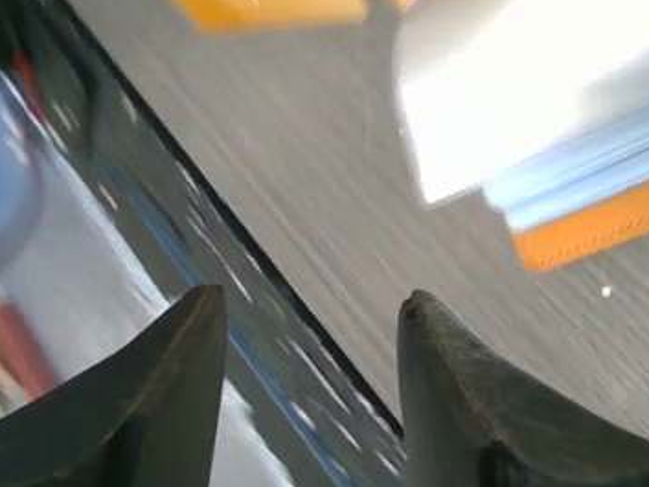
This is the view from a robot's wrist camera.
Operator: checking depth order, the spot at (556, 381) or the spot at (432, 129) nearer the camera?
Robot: The spot at (432, 129).
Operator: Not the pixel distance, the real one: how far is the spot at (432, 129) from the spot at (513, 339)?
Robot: 8.1 centimeters.
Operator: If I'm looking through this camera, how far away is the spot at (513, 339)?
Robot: 24.7 centimeters.
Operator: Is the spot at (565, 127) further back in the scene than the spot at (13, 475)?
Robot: Yep.
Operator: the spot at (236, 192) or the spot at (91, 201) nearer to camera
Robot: The spot at (236, 192).
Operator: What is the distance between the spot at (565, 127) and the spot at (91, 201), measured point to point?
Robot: 38.8 centimeters.
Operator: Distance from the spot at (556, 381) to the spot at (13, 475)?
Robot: 20.1 centimeters.
